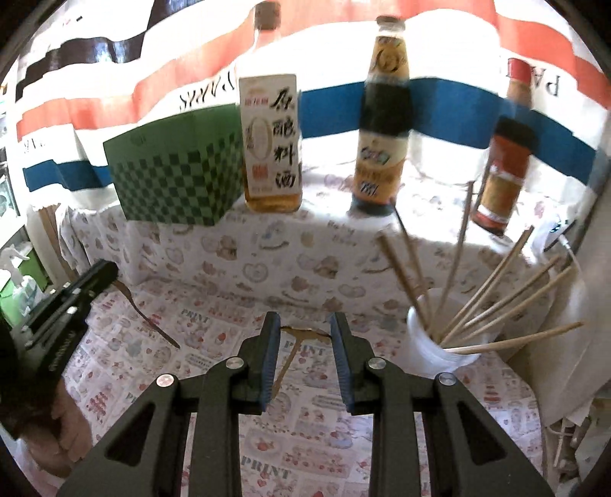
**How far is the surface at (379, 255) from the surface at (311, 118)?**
around 183 mm

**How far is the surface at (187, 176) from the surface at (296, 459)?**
around 323 mm

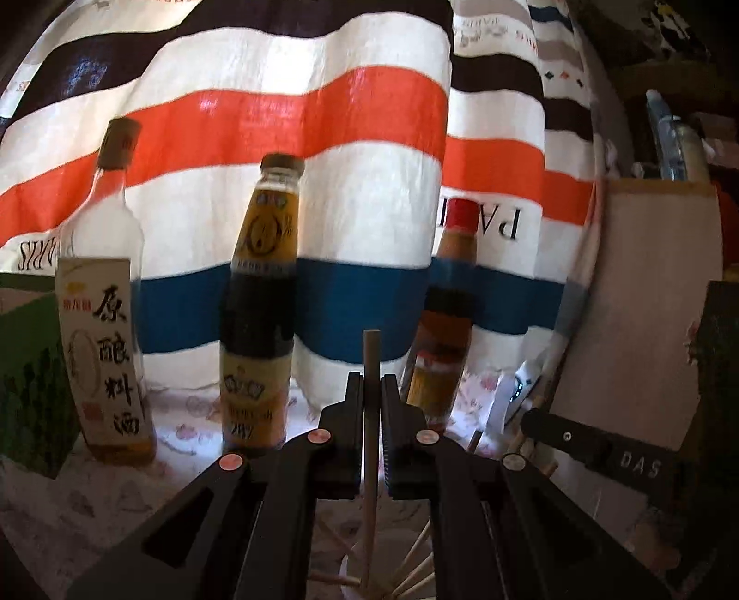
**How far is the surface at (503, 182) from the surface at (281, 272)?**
around 230 mm

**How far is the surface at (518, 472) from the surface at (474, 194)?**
around 280 mm

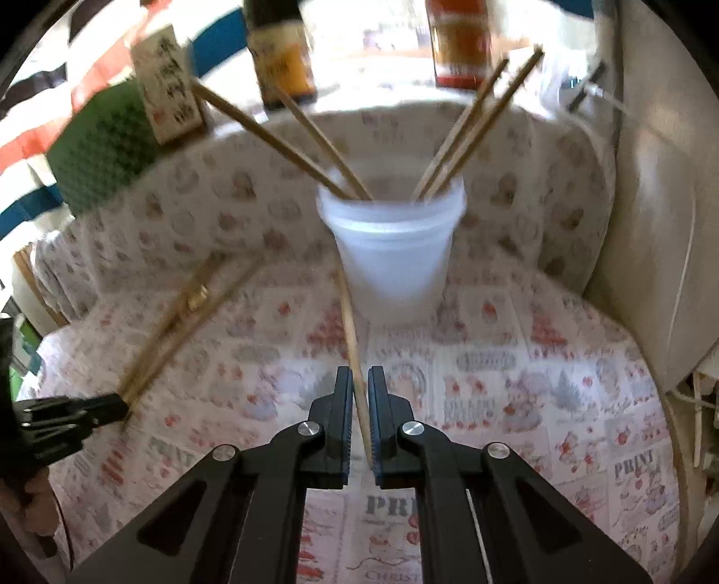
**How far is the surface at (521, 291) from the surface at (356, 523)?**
around 227 mm

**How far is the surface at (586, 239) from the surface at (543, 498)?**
around 323 mm

